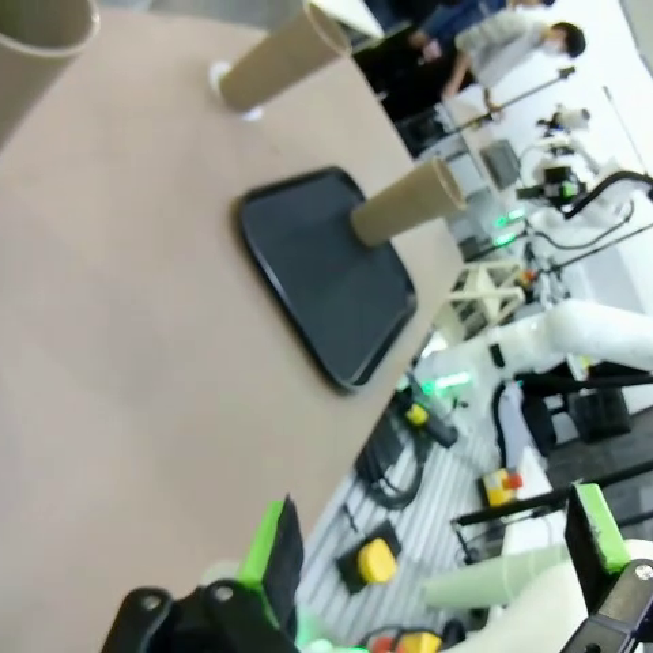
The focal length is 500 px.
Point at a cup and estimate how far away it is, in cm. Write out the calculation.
Location: (423, 196)
Endpoints: (396, 183), (414, 226)
Apparent span = sqrt((414 - 396)^2 + (226 - 183)^2) = 47 px
Real span: about 6.8 cm
Distance from the camera = focal length * real span / apparent span = 500 * 6.8 / 47 = 72.3 cm
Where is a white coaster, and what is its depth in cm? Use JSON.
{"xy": [218, 71], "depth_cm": 57.5}
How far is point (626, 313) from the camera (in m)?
0.95
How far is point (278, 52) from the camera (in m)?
0.51
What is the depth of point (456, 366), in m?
1.10
